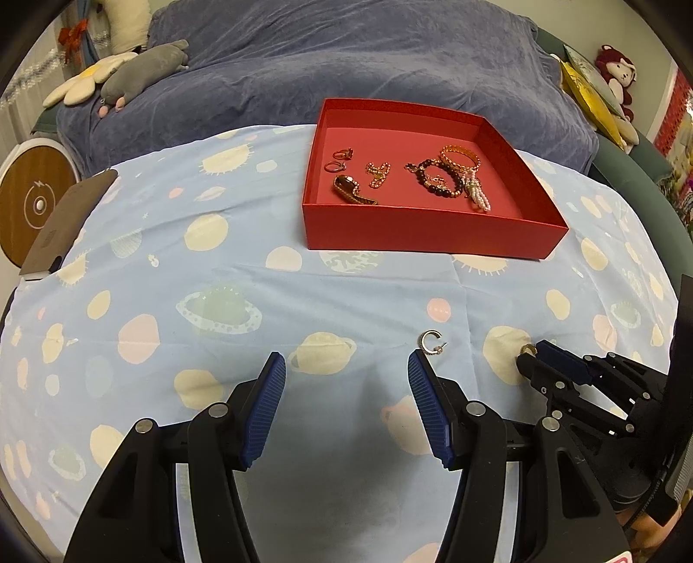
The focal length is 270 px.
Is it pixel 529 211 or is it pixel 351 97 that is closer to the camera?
pixel 529 211

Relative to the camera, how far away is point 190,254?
21.0 centimetres

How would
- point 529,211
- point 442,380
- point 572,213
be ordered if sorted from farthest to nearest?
point 572,213 > point 529,211 > point 442,380

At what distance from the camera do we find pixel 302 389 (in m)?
0.160

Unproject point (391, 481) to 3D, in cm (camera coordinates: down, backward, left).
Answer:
(11.5, -13.1, -2.6)

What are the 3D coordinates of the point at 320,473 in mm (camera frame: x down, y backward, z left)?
(108, -132, 16)

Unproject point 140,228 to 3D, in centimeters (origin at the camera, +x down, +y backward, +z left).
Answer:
(-6.9, -22.5, 22.8)

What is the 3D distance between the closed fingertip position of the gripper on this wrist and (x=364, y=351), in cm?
4.7

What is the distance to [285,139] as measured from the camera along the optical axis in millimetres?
317

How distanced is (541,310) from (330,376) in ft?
0.638

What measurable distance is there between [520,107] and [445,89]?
305mm

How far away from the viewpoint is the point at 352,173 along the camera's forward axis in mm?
278

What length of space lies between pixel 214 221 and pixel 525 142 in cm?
99.9

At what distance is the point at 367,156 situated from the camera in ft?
0.976

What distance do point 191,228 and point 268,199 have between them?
83 mm

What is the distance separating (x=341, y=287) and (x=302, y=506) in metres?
0.155

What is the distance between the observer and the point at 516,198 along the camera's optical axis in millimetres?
265

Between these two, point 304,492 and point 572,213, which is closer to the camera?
point 304,492

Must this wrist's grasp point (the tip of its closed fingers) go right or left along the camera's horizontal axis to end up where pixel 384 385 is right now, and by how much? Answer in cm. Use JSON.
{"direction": "right", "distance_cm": 2.4}

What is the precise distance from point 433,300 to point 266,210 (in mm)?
171

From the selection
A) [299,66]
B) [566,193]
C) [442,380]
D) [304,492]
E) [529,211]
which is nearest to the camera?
[442,380]

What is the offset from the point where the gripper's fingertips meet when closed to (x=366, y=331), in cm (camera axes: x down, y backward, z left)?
(-0.7, -5.3, -1.3)

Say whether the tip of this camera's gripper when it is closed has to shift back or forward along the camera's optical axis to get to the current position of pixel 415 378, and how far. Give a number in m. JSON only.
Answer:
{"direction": "back", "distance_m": 0.019}

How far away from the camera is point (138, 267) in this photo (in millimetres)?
200

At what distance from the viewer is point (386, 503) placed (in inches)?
4.84

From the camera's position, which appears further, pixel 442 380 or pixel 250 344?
pixel 250 344

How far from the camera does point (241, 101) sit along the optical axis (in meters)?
0.599
